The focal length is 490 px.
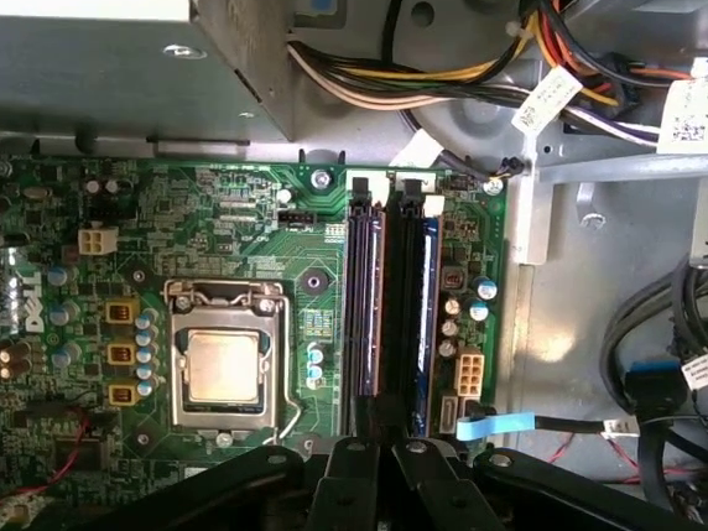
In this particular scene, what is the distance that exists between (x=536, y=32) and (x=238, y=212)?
0.130 metres

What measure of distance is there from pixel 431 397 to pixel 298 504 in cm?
10.4

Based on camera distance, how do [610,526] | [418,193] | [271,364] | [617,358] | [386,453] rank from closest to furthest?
[610,526] → [386,453] → [418,193] → [271,364] → [617,358]

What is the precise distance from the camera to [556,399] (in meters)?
0.241

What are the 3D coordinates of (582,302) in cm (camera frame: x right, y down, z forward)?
(10.8, 1.8, 23.5)

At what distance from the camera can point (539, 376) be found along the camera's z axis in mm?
239

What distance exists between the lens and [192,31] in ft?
0.209

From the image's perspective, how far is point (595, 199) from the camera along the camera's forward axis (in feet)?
0.745

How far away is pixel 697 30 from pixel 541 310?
0.124 meters

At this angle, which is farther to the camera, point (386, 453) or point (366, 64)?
point (366, 64)

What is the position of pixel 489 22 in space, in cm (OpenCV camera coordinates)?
(5.7, -10.2, 20.7)

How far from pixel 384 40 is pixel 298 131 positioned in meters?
0.052

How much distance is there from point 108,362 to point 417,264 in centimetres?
14.1

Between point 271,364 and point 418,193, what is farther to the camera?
point 271,364

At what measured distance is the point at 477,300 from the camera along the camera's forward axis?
0.682ft

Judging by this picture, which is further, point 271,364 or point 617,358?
point 617,358

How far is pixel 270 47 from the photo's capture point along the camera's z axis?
132mm

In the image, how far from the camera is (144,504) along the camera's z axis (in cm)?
8.5

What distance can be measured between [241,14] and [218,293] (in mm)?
136

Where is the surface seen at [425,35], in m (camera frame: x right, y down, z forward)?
(0.030, -0.097, 0.205)

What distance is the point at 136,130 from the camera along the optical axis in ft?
0.597

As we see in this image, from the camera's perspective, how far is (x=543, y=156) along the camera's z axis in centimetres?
21.1

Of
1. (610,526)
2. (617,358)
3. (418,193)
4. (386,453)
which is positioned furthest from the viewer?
(617,358)
